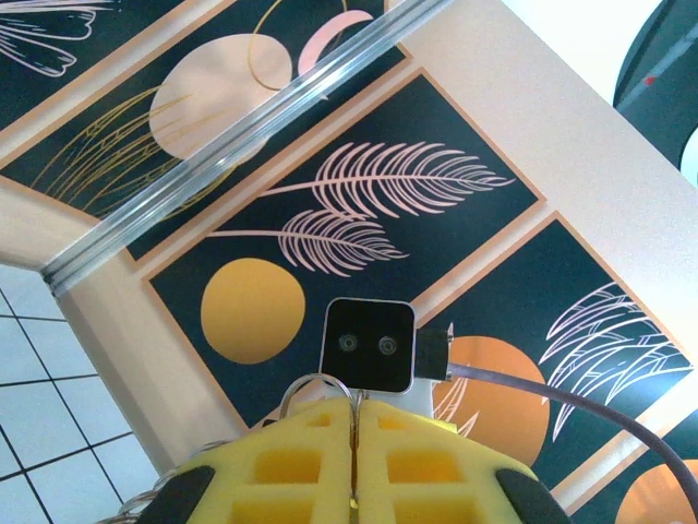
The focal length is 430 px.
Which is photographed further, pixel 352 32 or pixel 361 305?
pixel 352 32

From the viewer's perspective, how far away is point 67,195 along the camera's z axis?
24.84 inches

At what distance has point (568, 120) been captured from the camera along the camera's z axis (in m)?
0.739

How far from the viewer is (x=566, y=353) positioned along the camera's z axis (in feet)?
2.217

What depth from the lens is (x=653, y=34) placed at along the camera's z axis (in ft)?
6.661

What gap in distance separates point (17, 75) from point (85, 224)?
0.306m

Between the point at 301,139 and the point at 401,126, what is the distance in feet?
0.590

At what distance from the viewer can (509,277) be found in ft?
2.305

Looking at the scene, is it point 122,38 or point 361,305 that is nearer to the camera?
point 361,305

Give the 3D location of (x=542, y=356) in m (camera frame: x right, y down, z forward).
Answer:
(0.309, 0.145, 0.678)

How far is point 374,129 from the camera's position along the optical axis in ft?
2.510

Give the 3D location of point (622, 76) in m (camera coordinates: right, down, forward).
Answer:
(1.406, -0.956, 2.180)

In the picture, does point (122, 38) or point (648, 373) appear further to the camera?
point (648, 373)

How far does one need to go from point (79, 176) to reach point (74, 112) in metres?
0.117

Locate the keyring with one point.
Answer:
[310,377]

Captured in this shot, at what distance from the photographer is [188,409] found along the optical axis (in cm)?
70.4

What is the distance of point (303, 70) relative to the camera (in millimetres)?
752

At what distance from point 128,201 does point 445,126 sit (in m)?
0.563
